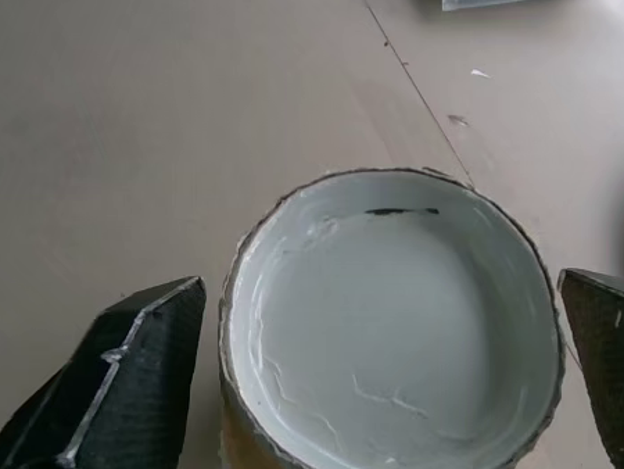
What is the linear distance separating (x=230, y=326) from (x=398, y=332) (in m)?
0.027

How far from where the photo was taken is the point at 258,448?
0.080 meters

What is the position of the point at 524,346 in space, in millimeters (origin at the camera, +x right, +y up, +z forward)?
(34, -18, 85)

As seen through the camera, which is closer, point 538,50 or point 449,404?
point 449,404

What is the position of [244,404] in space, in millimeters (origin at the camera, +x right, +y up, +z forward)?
(-10, -25, 79)

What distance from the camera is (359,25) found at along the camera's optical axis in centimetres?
36.5

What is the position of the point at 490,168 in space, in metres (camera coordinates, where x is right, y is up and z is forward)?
(0.101, 0.037, 0.304)

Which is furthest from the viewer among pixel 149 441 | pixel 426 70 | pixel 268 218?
pixel 426 70

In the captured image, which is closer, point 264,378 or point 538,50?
point 264,378

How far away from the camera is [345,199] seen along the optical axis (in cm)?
9.8

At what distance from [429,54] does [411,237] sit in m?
0.296

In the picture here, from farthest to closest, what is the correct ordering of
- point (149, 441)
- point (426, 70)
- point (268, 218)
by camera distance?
point (426, 70) → point (268, 218) → point (149, 441)

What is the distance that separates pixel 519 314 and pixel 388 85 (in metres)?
0.268

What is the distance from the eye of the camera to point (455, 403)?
0.081 meters

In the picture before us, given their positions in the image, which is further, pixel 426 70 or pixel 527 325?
pixel 426 70

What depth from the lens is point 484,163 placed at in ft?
1.004

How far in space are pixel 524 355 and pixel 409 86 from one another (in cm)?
27.6

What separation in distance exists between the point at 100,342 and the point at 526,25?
405 millimetres

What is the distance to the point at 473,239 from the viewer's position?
0.092 metres

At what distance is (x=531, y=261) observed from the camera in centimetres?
9.1

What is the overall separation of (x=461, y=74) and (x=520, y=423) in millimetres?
310

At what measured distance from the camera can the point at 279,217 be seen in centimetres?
9.6

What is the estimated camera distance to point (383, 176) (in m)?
0.099
